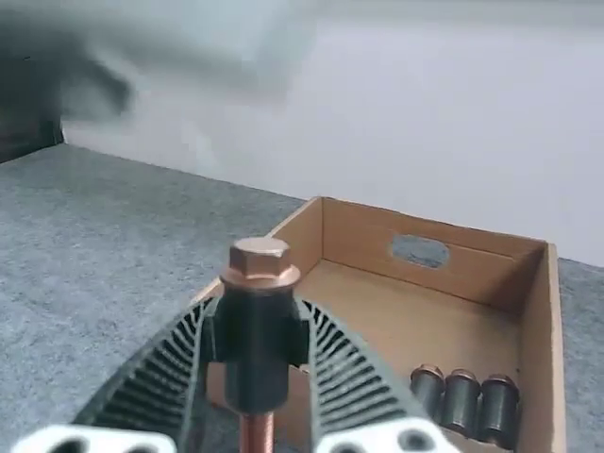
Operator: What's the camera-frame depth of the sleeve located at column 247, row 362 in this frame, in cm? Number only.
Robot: 11.4
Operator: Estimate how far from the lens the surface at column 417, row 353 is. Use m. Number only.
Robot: 0.283
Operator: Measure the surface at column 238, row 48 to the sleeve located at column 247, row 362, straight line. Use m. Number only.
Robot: 0.453
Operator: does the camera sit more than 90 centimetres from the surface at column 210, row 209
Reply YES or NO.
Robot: NO
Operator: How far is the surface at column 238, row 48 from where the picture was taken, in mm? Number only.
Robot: 492
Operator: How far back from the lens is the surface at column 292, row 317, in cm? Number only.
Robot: 11.5
